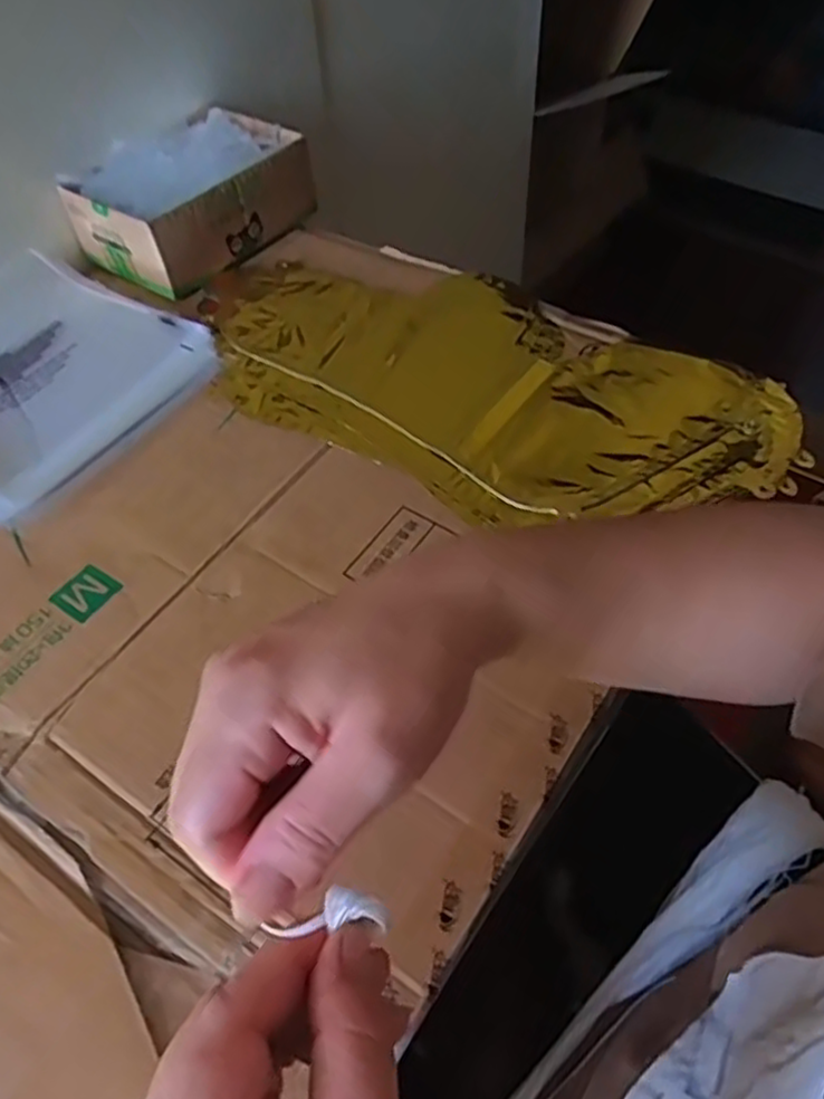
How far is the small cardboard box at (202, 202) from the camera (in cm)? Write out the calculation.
Edges: (87, 257), (303, 135)
Actual size ≈ 21.7 cm
Size in the image = √((303 − 87)² + (257 − 135)²) = 248 px
Focal length ≈ 760 px
Distance = focal length × actual size ÷ size in the image = 760 × 21.7 ÷ 248 = 66.5 cm
